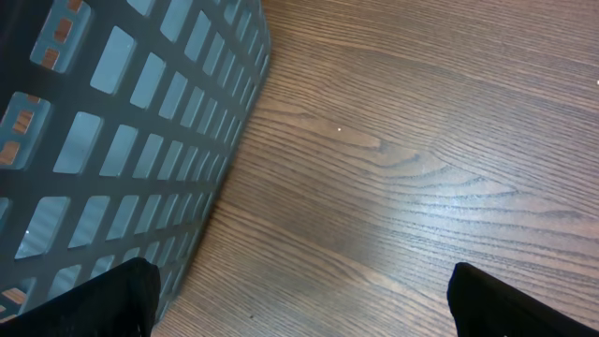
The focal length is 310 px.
[request] Depth reading at the grey basket at pixel x=113, y=140? Use a full sentence.
[reply] The grey basket at pixel x=113, y=140 lies at roughly 142 mm from the camera.
[request] ok so the spot at x=360, y=142 and the spot at x=70, y=300, which one is further away from the camera in this shot
Use a full sentence.
[reply] Out of the spot at x=360, y=142 and the spot at x=70, y=300, the one further from the camera is the spot at x=360, y=142.
[request] Camera-to-spot at x=65, y=310 range? Use a full sentence.
[reply] From the lens, the spot at x=65, y=310 is about 63 mm away.
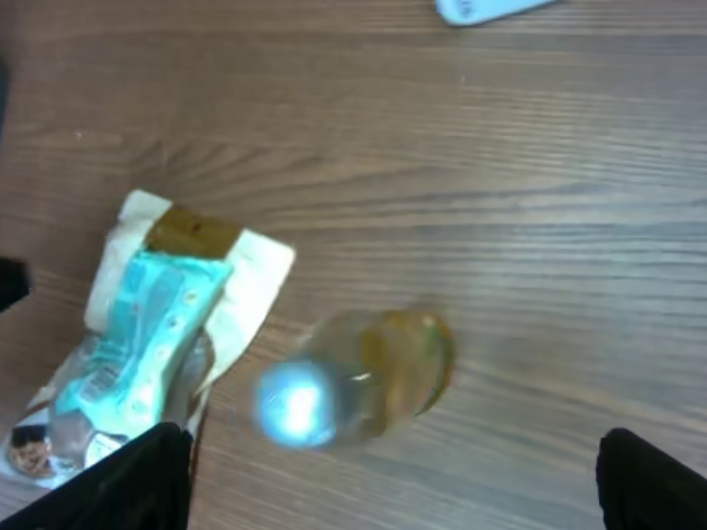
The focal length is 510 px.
[request] Depth reading at the spot at x=49, y=372? Use a full sentence.
[reply] The spot at x=49, y=372 lies at roughly 442 mm from the camera.
[request] ok so the spot at x=277, y=451 and the bottle at pixel x=357, y=380, which one is further away from the camera in this shot
Use a full sentence.
[reply] Out of the spot at x=277, y=451 and the bottle at pixel x=357, y=380, the one further from the camera is the spot at x=277, y=451.
[request] Camera-to-spot at x=272, y=130 range? Use a full sentence.
[reply] From the lens, the spot at x=272, y=130 is about 382 mm away.
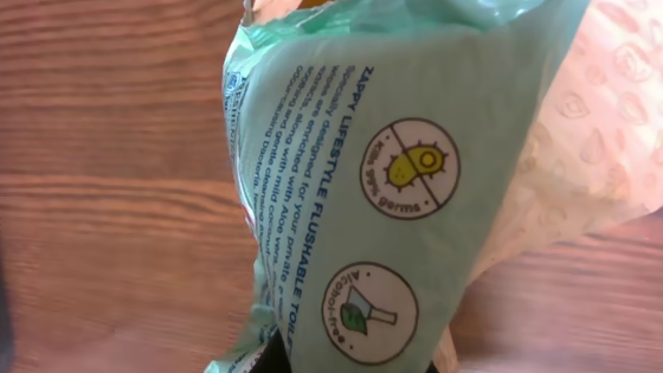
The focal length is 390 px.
[request] Depth reading at the teal pouch at pixel x=391, y=184? Use a full sentence.
[reply] The teal pouch at pixel x=391, y=184 lies at roughly 71 mm from the camera.
[request] ok so the spot at x=580, y=316 and the spot at x=420, y=101, which one is further away from the camera in this shot
Use a full sentence.
[reply] Out of the spot at x=580, y=316 and the spot at x=420, y=101, the one further from the camera is the spot at x=580, y=316.
[request] Camera-to-spot at x=527, y=103 range? Use a full sentence.
[reply] From the lens, the spot at x=527, y=103 is about 70 mm away.
